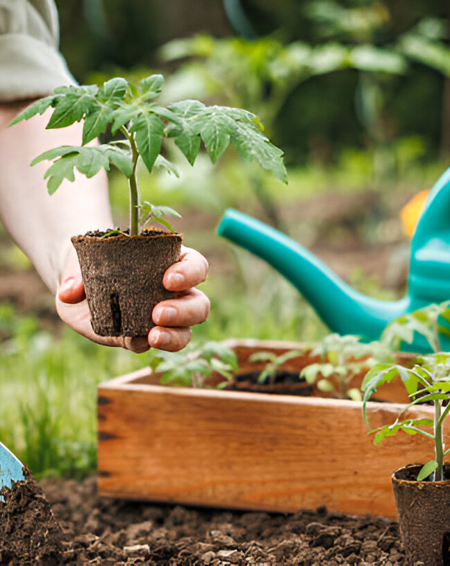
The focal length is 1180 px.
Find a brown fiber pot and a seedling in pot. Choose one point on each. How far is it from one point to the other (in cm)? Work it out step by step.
Brown fiber pot: at (126, 279), depth ~ 71.9 cm
Seedling in pot: at (126, 156), depth ~ 70.4 cm
Offset across the image ~ 7.3 cm
Depth offset = 71.9 - 70.4 = 1.5 cm
Total distance = sqrt(offset across the image**2 + depth offset**2) = sqrt(7.3**2 + 1.5**2) = 7.5 cm
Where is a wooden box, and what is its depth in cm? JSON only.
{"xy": [248, 445], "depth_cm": 87.9}
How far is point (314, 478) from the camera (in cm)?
85.6
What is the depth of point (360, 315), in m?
0.970
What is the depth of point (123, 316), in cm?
72.7
